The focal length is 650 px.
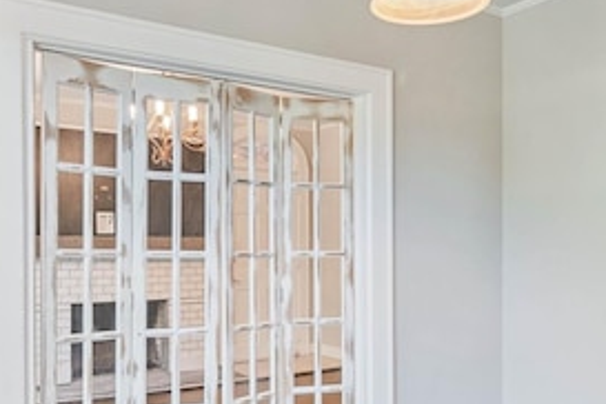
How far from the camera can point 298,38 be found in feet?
11.2

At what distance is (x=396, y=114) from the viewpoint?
3685mm

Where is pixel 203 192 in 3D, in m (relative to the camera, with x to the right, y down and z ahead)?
(-0.47, -0.03, 3.19)

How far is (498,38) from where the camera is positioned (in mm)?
4160

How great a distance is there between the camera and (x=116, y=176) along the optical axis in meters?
2.95

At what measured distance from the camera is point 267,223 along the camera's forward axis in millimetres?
3382

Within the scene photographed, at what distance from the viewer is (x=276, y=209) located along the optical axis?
3409mm

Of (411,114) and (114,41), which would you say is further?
(411,114)

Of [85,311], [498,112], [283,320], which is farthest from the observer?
[498,112]

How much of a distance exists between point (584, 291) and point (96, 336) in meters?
2.59

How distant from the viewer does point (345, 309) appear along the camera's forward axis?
353cm

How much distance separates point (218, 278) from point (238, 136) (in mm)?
727

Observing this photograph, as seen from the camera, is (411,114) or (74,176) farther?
(411,114)

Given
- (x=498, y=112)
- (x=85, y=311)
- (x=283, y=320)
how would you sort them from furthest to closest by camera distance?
(x=498, y=112) > (x=283, y=320) > (x=85, y=311)

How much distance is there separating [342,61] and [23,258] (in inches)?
73.5

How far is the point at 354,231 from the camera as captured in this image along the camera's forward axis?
11.7 ft

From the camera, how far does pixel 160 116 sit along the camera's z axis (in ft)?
10.2

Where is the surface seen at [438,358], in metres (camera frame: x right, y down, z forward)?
(0.80, 0.93, 3.70)

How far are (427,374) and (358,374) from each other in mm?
457

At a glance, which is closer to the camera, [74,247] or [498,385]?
[74,247]

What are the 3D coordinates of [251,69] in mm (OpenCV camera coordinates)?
(-235, -615, 3234)

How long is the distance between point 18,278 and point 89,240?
0.34 meters

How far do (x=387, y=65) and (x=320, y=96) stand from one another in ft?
1.46
